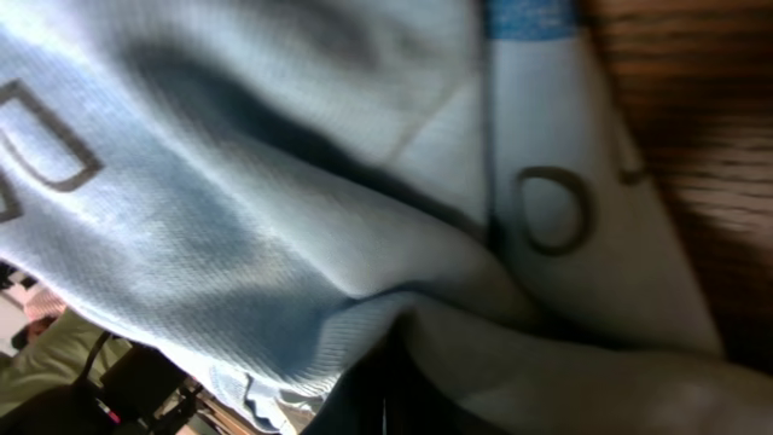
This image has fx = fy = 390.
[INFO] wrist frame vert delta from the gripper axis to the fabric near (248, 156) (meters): up 0.05
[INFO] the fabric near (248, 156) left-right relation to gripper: left
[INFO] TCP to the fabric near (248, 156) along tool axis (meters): 0.01
